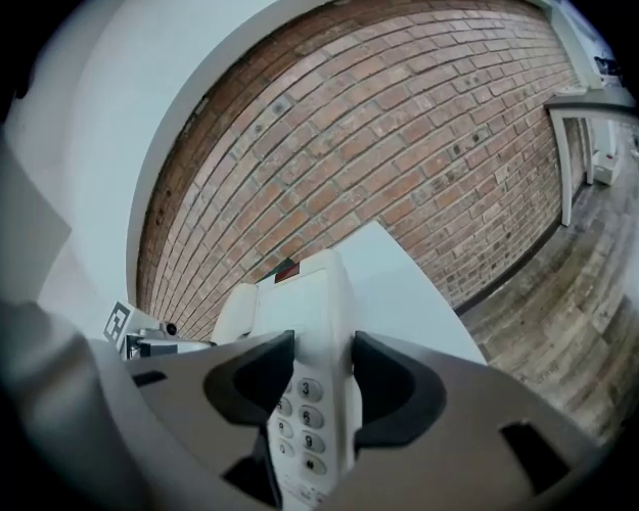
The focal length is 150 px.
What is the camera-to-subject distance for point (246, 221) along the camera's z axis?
0.521m

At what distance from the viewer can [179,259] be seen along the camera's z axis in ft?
2.087

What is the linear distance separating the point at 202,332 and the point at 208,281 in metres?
0.601

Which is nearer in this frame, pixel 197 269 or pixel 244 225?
pixel 244 225

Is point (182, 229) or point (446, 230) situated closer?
point (446, 230)

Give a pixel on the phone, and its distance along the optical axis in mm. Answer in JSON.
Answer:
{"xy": [312, 344], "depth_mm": 97}

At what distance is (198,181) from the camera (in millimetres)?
462

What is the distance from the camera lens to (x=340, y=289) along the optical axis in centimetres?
10.8

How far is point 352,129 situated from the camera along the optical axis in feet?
1.201

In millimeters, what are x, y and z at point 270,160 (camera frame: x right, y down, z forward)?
(-152, -292, 425)

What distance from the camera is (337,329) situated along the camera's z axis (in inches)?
3.75

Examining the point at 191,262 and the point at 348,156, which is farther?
the point at 191,262

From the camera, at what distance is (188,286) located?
71.7 cm

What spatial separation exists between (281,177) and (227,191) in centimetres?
20.7

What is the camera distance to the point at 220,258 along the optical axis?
0.604 m

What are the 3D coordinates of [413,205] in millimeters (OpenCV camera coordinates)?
(306, -163, 445)

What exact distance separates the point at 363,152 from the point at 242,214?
0.442 m

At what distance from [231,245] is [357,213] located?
49.0cm
